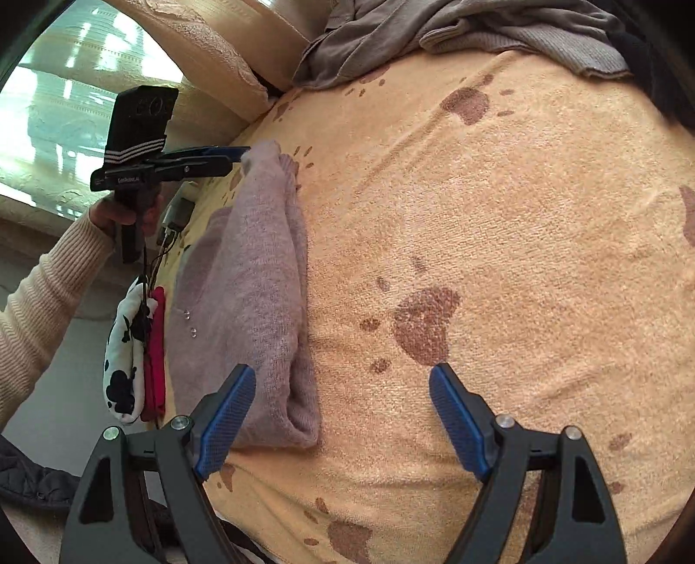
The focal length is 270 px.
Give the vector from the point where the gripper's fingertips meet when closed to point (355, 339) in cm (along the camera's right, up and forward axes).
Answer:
(0.7, 1.0, 3.0)

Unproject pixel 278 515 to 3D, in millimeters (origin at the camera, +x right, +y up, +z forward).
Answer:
(-53, -183, 162)

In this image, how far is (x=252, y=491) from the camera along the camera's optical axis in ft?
0.61

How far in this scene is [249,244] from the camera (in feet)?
0.57

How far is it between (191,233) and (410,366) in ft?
1.61

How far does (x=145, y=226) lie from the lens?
0.24 metres

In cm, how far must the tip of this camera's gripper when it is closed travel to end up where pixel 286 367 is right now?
3.7

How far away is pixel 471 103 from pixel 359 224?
127 millimetres

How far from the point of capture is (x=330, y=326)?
0.17m

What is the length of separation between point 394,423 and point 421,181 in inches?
5.69

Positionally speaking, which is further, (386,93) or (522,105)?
(386,93)

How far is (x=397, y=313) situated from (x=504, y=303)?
59mm

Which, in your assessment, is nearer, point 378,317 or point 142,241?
point 378,317

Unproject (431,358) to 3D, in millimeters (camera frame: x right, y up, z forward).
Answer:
(45, -31, 126)

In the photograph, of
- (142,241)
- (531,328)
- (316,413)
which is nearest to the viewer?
(531,328)

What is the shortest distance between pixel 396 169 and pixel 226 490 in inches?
13.61

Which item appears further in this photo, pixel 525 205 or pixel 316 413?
pixel 316 413

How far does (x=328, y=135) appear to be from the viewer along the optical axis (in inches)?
9.22

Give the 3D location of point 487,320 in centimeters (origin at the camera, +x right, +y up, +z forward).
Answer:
(6.9, -1.2, 11.3)

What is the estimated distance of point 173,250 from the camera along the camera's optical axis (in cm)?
53.5

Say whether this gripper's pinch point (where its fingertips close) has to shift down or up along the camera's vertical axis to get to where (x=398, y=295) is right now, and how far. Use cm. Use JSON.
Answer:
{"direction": "up", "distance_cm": 3.6}

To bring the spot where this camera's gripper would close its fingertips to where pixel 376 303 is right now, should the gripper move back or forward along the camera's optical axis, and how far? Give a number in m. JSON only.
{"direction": "forward", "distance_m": 0.026}

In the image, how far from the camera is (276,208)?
19.2 centimetres

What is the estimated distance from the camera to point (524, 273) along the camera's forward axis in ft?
0.34

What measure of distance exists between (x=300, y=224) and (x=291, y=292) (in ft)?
0.24

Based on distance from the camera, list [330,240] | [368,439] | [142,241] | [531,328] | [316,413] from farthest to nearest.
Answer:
[142,241] → [330,240] → [316,413] → [368,439] → [531,328]

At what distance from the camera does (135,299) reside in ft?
1.36
